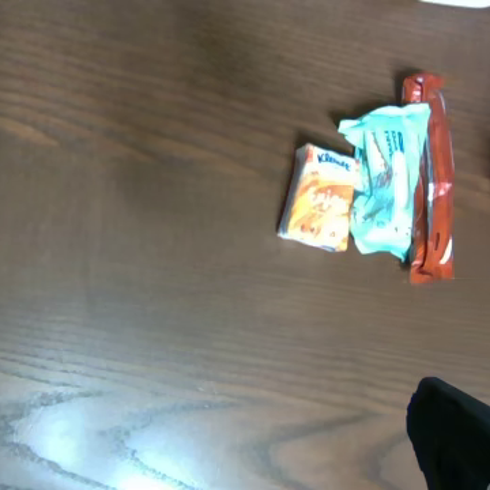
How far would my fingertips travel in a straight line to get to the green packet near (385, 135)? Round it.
Estimated at 30 centimeters.

